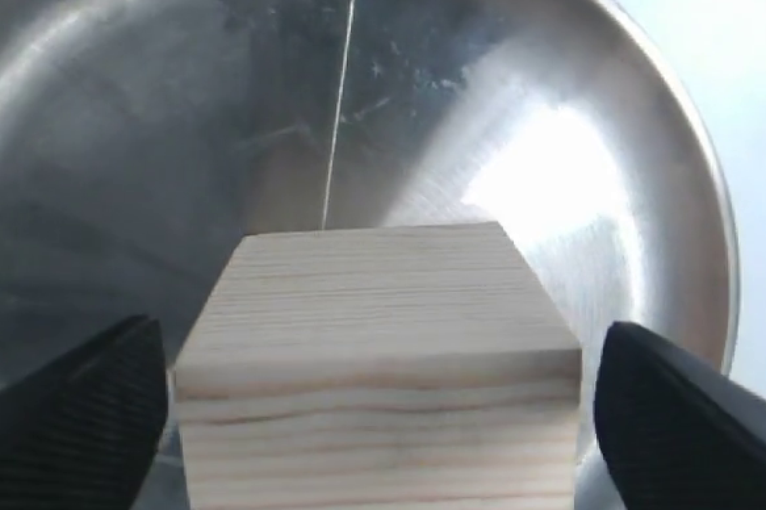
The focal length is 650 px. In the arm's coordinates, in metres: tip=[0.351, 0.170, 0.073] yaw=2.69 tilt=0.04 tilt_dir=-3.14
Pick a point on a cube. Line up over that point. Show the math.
Cube: pixel (376, 389)
Where the gripper would land: (382, 399)
Gap right in the image ≈ -0.002 m
Gap up in the image ≈ 0.008 m
Image right, in the arm's axes = (cos(yaw), sin(yaw)) = (cos(2.69), sin(2.69)) = (-0.900, 0.436)
Image up, in the arm's axes = (-sin(yaw), cos(yaw)) = (-0.436, -0.900)
Move = gap right · image right + gap up · image up = -0.002 · (-0.900, 0.436) + 0.008 · (-0.436, -0.900) = (-0.002, -0.008) m
Goal = tip + move = (0.351, 0.170) + (-0.002, -0.008) = (0.349, 0.162) m
Length of the move = √((-0.002)² + (-0.008)²) = 0.008 m
Already lined up (within 0.02 m)? 0.008 < 0.02, so yes
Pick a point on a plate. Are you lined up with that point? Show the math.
Plate: pixel (114, 126)
Where the gripper would land: (382, 399)
Gap right in the image ≈ -0.071 m
Gap up in the image ≈ 0.034 m
Image right, in the arm's axes = (cos(yaw), sin(yaw)) = (cos(2.69), sin(2.69)) = (-0.900, 0.436)
Image up, in the arm's axes = (-sin(yaw), cos(yaw)) = (-0.436, -0.900)
Move = gap right · image right + gap up · image up = -0.071 · (-0.900, 0.436) + 0.034 · (-0.436, -0.900) = (0.049, -0.062) m
Goal = tip + move = (0.351, 0.170) + (0.049, -0.062) = (0.400, 0.108) m
Length of the move = √(0.049² + (-0.062)²) = 0.079 m
Lined up (within 0.02 m)? 0.079 ≥ 0.02, so no
